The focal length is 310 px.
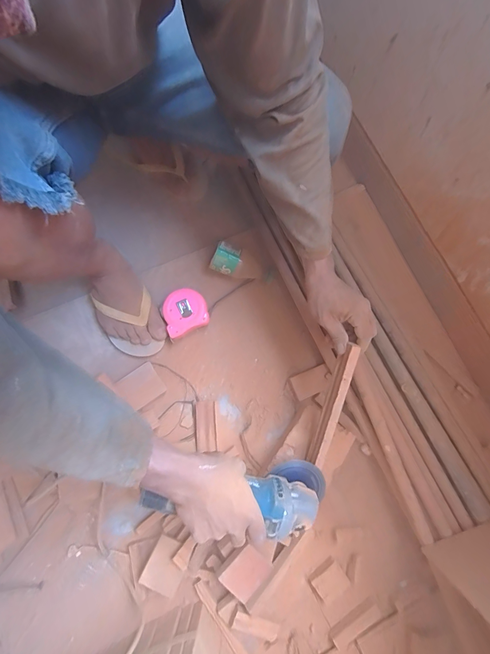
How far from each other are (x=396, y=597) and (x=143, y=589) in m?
0.42

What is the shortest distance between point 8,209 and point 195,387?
0.43 metres

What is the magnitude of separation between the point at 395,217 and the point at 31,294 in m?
0.73

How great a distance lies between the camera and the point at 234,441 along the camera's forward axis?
1.868 ft

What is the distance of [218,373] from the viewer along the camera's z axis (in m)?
0.60

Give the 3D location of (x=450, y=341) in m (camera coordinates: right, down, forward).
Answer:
(0.409, 0.029, 0.611)

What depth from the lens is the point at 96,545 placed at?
1.721 feet

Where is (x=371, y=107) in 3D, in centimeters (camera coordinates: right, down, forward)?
(23.4, -40.4, 56.6)

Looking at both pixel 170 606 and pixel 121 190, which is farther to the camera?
pixel 121 190

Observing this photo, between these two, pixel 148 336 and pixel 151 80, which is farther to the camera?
pixel 148 336

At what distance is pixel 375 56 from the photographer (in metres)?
0.52

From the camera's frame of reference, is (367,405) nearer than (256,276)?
Yes

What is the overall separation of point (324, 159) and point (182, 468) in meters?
0.41

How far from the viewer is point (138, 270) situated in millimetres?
629

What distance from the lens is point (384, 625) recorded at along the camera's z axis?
50.6cm

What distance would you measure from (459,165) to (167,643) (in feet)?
2.72

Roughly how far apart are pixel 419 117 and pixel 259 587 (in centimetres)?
78.3

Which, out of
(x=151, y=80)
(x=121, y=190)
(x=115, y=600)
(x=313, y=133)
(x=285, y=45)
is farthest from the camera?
(x=121, y=190)

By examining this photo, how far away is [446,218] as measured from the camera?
52.1 centimetres

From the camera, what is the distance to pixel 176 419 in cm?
57.6

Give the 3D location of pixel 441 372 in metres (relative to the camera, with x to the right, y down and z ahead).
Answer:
(0.380, 0.089, 0.594)

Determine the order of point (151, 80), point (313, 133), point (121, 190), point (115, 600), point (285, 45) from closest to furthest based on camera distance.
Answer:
point (285, 45), point (313, 133), point (151, 80), point (115, 600), point (121, 190)

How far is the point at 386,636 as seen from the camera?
502mm
